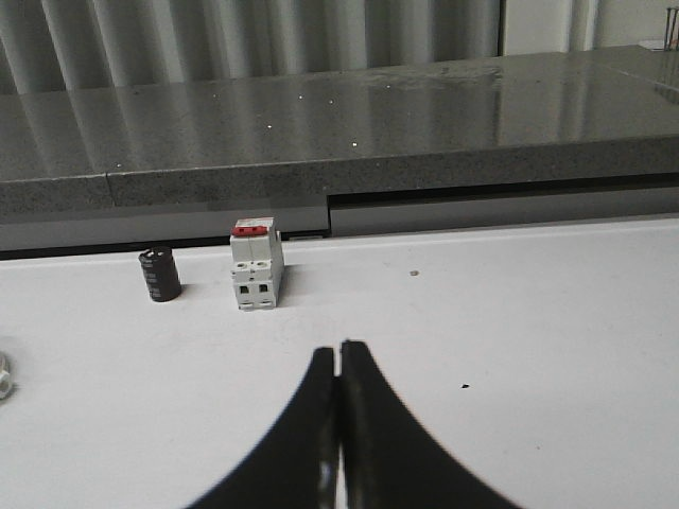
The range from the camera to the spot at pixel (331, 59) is 1064mm.
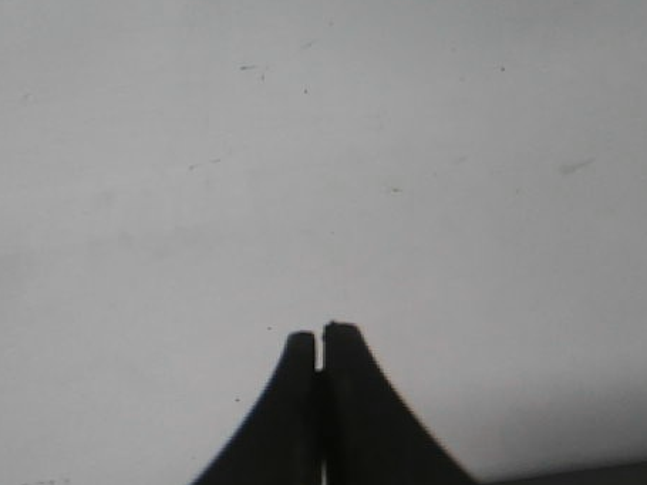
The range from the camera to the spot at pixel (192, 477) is 300mm.
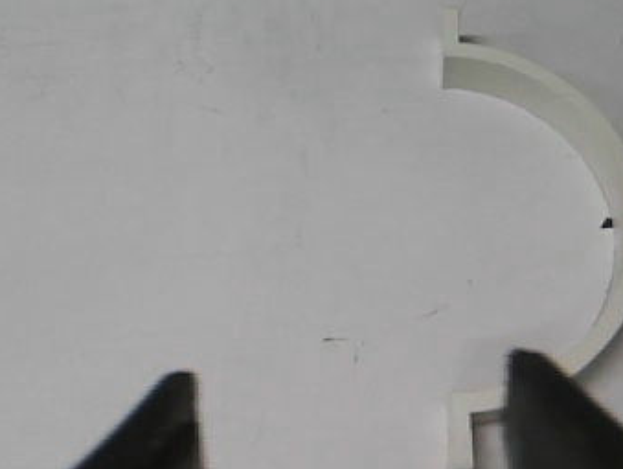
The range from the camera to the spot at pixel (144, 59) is 331mm.
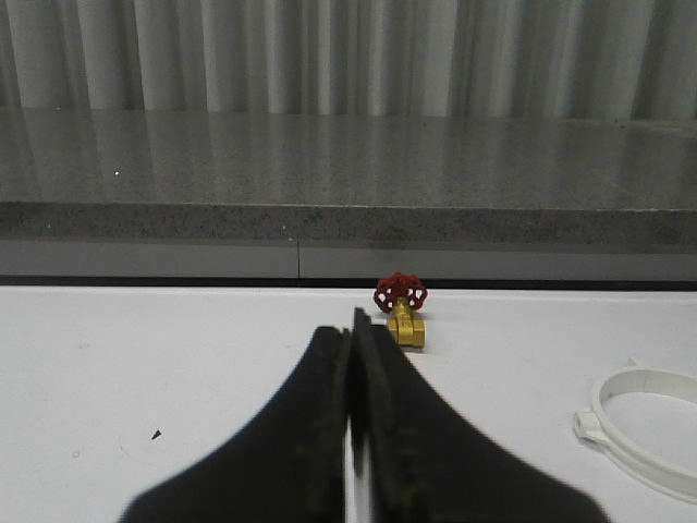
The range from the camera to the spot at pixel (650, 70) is 1073mm.
